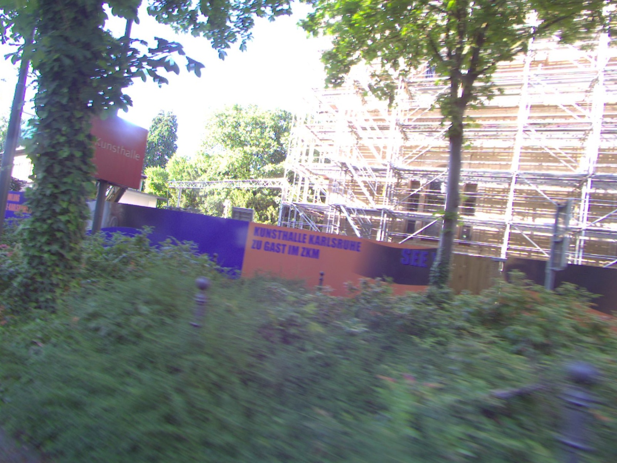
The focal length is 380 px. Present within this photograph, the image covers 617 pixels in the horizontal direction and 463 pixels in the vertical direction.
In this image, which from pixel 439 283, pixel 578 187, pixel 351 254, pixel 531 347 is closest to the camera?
pixel 531 347

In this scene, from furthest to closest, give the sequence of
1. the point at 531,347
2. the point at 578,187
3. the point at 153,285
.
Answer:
the point at 578,187
the point at 153,285
the point at 531,347

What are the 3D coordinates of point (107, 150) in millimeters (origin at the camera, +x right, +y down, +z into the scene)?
(-4317, -1680, 8039)

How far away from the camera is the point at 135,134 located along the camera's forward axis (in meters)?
8.67

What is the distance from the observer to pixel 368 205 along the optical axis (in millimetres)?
21023

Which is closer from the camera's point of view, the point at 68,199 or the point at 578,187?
the point at 68,199

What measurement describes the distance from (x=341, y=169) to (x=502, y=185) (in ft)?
24.9

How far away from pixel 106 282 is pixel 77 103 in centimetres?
264

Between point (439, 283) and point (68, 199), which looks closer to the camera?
point (68, 199)

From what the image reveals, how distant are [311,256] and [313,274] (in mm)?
420

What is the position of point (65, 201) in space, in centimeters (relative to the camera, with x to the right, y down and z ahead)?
(-259, -31, 394)

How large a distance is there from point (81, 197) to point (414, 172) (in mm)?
16268

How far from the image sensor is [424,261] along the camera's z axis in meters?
8.82

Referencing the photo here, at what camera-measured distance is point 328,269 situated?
9264mm

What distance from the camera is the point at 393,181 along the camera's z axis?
67.8 feet

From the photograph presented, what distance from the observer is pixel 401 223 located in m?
20.2

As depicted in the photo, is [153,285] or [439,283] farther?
[439,283]

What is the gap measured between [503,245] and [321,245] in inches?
397

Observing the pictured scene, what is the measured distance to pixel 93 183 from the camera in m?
4.25

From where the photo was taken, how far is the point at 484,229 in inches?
735

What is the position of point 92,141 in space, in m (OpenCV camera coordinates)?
(-2.44, -0.97, 4.21)

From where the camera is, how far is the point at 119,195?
17614mm

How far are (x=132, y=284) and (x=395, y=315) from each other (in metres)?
3.59
